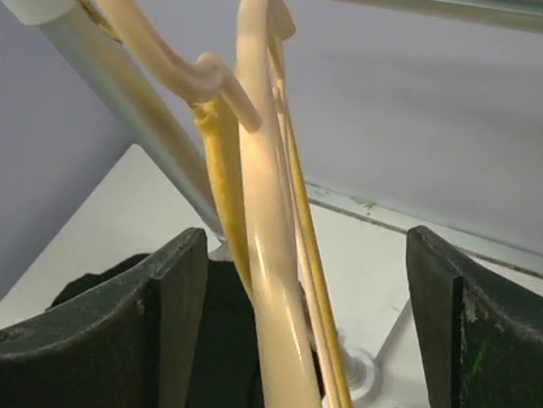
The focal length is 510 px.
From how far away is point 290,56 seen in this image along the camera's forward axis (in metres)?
0.552

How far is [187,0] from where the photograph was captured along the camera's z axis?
57.9cm

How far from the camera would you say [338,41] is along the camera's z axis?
19.19 inches

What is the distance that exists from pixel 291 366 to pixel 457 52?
0.370m

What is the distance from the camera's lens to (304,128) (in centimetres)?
65.6

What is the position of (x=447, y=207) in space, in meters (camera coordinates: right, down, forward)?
(0.216, 0.004, 0.618)

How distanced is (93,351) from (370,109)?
50.5 centimetres

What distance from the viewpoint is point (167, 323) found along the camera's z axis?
0.110m

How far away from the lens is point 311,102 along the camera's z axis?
60.0cm

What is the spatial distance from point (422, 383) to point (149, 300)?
0.514m

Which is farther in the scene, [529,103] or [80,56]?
[529,103]

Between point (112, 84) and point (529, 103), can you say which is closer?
point (112, 84)

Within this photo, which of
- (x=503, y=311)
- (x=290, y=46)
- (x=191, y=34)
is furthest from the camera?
(x=191, y=34)

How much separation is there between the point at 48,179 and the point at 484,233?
716 millimetres

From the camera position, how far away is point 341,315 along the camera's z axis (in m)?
0.623

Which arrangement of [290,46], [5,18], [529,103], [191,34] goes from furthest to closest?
[5,18] > [191,34] > [290,46] > [529,103]

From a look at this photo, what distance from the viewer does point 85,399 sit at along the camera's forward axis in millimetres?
73

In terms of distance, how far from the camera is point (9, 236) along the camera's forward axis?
886 millimetres

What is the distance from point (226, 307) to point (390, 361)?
0.678ft

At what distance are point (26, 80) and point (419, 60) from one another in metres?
0.653

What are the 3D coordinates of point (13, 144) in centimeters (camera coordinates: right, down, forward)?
(-41.2, -9.6, 84.6)

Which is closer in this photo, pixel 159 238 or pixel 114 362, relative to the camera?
pixel 114 362

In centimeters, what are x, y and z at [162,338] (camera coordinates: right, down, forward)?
(-2.2, 2.7, 10.6)
